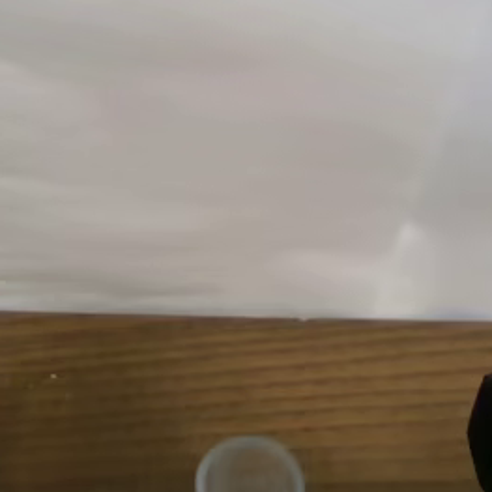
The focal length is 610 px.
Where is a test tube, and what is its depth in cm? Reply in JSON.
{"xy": [249, 483], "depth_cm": 23.0}
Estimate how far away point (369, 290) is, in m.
0.29
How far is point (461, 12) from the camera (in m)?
0.20
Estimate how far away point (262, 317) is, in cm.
30.3
